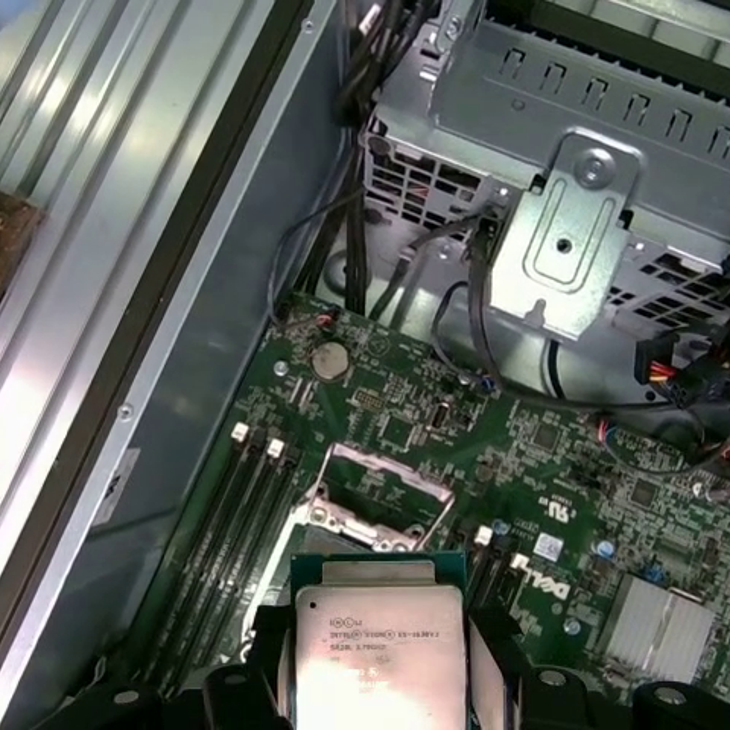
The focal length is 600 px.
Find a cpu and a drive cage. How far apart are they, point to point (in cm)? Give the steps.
Cpu: pixel (373, 656), depth ≈ 14.4 cm
Drive cage: pixel (578, 137), depth ≈ 25.6 cm
Gap across the image ≈ 19.4 cm
Depth gap = 25.6 - 14.4 = 11.2 cm
Straight-line distance = √(gap across the image² + depth gap²) = √(19.4² + 11.2²) = 22.4 cm
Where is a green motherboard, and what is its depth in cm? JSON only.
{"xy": [563, 473], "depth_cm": 32.0}
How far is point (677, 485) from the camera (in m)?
0.317
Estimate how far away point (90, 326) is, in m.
0.363
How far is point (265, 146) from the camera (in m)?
0.192
